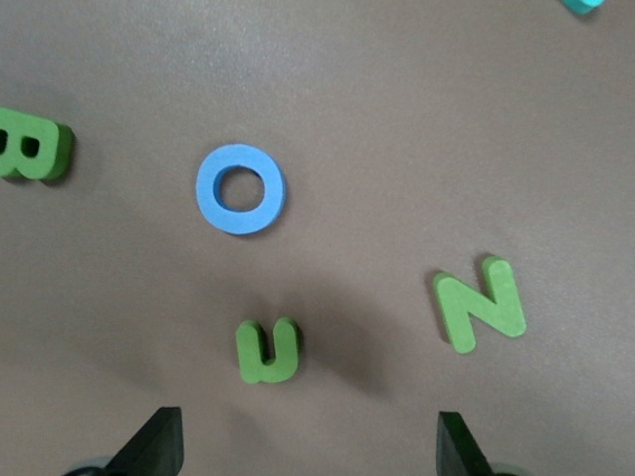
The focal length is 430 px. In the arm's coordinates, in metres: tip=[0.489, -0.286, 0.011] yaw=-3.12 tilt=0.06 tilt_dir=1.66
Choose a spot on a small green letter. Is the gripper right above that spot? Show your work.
Small green letter: at (17, 143)
Where the gripper would land: (312, 411)
Error right in the picture ≈ -0.104 m
Error up in the picture ≈ 0.109 m
Picture right, in the arm's axes = (cos(yaw), sin(yaw)) = (cos(-3.12), sin(-3.12)) = (-1.000, -0.022)
Picture up, in the arm's axes = (-sin(yaw), cos(yaw)) = (0.022, -1.000)
Move = error right · picture right + error up · picture up = -0.104 · (-1.000, -0.022) + 0.109 · (0.022, -1.000) = (0.106, -0.107) m
New position = tip + move = (0.489, -0.286) + (0.106, -0.107) = (0.595, -0.393) m
Length of the move = √(0.106² + (-0.107)²) = 0.151 m
Lined up (within 0.02 m)? 0.151 ≥ 0.02, so no
